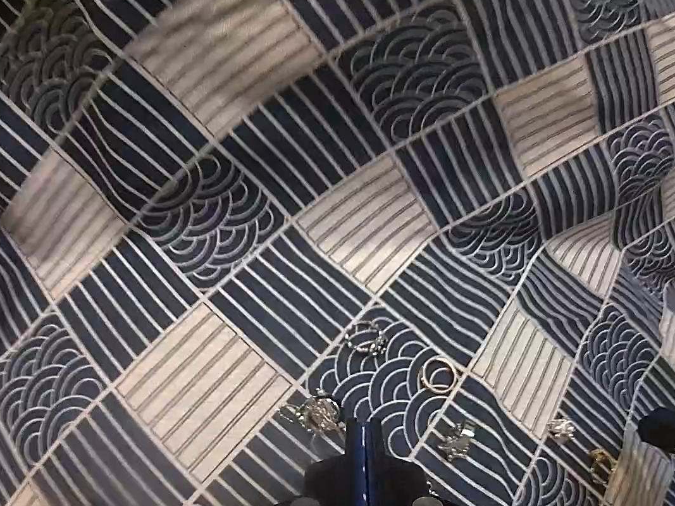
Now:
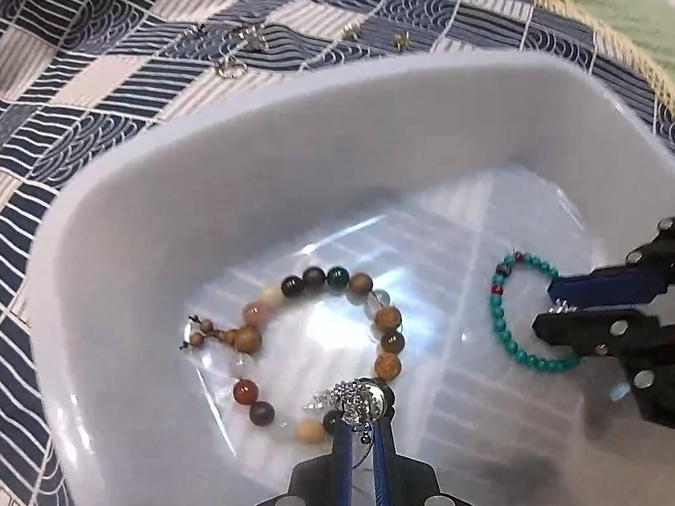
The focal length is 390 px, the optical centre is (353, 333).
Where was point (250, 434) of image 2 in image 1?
out of view
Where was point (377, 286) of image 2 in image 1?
out of view
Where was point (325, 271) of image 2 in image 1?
out of view
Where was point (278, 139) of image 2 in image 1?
out of view
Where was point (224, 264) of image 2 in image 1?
out of view
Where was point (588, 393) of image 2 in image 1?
out of view
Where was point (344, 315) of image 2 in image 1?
out of view
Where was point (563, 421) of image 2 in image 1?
out of view
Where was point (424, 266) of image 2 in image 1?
out of view
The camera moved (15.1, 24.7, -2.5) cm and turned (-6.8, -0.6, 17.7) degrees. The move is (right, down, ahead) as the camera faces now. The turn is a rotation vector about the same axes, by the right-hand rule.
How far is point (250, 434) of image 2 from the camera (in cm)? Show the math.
In image 1: out of view, so can't triangulate
Depth by eye ≈ 14.5 cm
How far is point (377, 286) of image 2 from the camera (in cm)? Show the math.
In image 1: out of view, so can't triangulate
Depth by eye ≈ 17.3 cm
